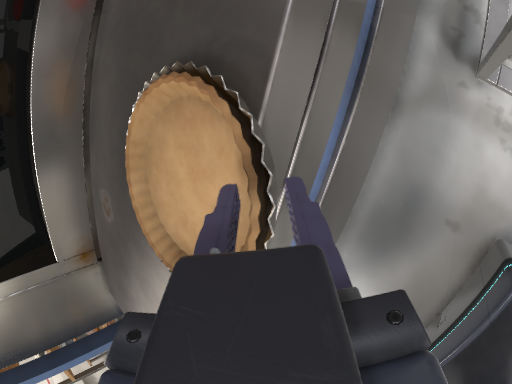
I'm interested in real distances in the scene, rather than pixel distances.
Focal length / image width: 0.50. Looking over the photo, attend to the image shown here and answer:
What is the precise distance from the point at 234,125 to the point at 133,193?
201 millimetres

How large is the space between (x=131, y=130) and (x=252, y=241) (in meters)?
0.20

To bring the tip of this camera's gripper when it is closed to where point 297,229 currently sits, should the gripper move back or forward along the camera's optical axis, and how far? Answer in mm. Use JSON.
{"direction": "back", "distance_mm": 58}

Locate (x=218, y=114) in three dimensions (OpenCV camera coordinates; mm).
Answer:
(-31, -63, 199)

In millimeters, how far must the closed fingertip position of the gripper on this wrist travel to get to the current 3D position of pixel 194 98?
112

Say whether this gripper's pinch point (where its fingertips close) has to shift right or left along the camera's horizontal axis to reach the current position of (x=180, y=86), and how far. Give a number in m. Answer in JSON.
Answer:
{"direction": "left", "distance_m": 0.071}

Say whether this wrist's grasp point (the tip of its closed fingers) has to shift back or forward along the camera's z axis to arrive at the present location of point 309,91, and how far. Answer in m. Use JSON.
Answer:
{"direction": "forward", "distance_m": 0.055}

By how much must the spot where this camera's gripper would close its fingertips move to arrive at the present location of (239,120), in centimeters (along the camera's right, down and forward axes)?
(-1.6, -5.1, 0.8)

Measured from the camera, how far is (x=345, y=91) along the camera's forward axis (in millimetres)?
323

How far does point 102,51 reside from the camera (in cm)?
37.0

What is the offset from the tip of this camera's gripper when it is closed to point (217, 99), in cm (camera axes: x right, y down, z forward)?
(-3.1, -6.4, 0.0)

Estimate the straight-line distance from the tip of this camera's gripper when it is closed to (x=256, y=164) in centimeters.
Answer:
2.0

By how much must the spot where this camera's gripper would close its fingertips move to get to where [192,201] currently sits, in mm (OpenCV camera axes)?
(-67, 10, 79)

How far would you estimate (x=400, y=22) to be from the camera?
0.36 metres

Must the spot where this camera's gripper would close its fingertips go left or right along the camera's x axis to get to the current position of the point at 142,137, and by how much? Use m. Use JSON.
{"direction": "left", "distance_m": 0.138}

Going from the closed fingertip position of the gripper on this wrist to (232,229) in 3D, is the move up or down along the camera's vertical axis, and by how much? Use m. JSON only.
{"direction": "down", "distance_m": 0.019}

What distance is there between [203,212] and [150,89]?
0.437ft

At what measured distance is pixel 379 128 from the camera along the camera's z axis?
541mm

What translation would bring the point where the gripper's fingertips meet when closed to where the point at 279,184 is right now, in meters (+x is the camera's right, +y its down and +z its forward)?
(0.020, -0.007, 0.091)

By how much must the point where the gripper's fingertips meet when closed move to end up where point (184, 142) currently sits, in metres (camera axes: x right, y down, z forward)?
(-0.073, -0.048, 0.067)
